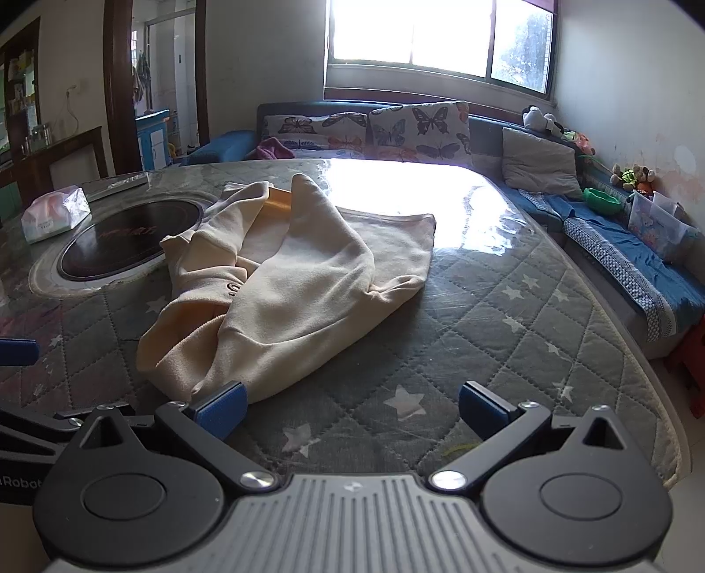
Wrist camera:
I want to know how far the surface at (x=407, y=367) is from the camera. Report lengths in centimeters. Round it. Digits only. 22
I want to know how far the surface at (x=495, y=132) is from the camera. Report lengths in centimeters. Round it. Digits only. 179
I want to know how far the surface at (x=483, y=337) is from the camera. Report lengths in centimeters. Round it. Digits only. 25
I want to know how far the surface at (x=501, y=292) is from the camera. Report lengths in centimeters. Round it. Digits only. 30
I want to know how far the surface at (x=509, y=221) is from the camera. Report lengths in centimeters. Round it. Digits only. 44
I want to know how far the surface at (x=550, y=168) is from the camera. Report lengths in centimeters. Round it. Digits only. 176
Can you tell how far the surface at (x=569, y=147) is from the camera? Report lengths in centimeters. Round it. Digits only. 174
